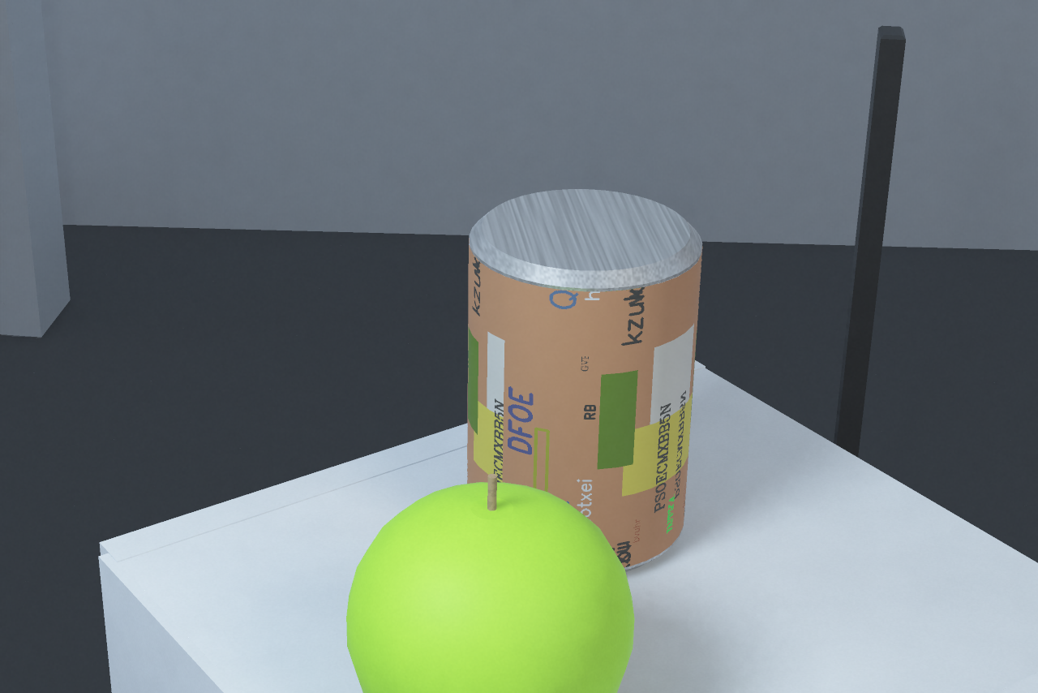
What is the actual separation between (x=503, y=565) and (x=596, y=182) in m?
3.422

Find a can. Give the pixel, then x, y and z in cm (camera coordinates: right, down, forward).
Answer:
(586, 358), at (2.1, 0.4, 56.9)

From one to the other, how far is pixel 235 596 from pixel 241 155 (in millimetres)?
3350

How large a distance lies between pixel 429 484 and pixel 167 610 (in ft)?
0.370

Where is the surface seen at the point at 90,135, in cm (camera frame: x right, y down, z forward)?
(-88.8, -43.6, 386.5)

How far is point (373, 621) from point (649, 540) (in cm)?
13.8

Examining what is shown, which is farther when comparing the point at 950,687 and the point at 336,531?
the point at 336,531

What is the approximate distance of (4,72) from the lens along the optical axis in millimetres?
3242

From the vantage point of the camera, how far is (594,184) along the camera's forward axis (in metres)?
3.887

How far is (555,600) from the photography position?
0.489 m

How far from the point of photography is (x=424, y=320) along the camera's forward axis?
3573mm

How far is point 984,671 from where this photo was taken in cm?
56.8

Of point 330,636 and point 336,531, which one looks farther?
point 336,531

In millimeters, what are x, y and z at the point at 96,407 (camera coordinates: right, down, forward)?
(-734, 106, 3238)

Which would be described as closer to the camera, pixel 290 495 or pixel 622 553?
pixel 622 553

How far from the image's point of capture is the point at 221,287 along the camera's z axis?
3.688 m

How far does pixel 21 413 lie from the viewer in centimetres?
321.5

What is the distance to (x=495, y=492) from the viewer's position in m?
0.503
